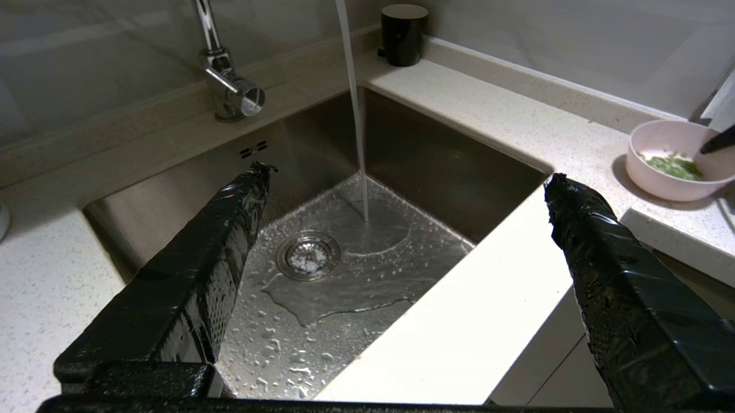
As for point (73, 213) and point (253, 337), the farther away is point (253, 337).
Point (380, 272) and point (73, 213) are 44.3 centimeters apart.
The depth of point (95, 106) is 52.9 centimeters.
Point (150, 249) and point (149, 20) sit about 33.0 centimeters from each other.
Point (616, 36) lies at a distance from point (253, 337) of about 69.5 centimeters.
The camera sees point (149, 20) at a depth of 52.2 centimeters.
